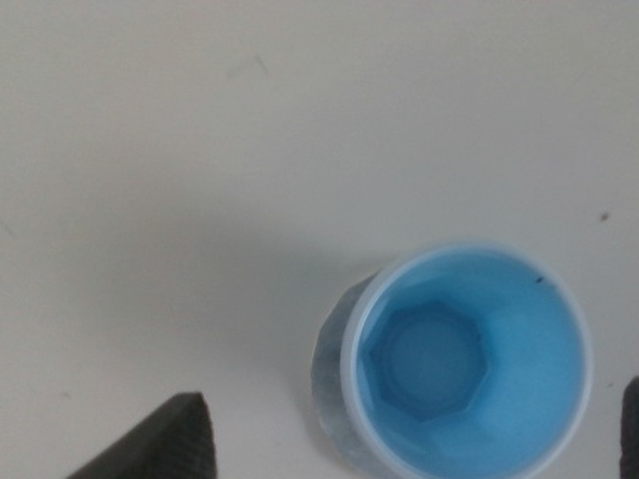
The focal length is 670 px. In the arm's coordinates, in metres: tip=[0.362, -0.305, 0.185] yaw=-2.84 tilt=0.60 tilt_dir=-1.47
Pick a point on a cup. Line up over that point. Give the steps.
Cup: pixel (451, 361)
Going straight down, the gripper lands at: (375, 418)
Offset right in the picture ≈ 0.030 m
Offset up in the picture ≈ 0.020 m
Picture right, in the arm's axes = (cos(yaw), sin(yaw)) = (cos(-2.84), sin(-2.84)) = (-0.955, -0.297)
Picture up, in the arm's axes = (-sin(yaw), cos(yaw)) = (0.297, -0.955)
Move = offset right × picture right + offset up × picture up = 0.030 × (-0.955, -0.297) + 0.020 × (0.297, -0.955) = (-0.023, -0.028) m
Goal = tip + move = (0.362, -0.305) + (-0.023, -0.028) = (0.339, -0.333) m
Length of the move = √((-0.023)² + (-0.028)²) = 0.036 m
Already lined up (within 0.02 m)? 0.036 ≥ 0.02, so no
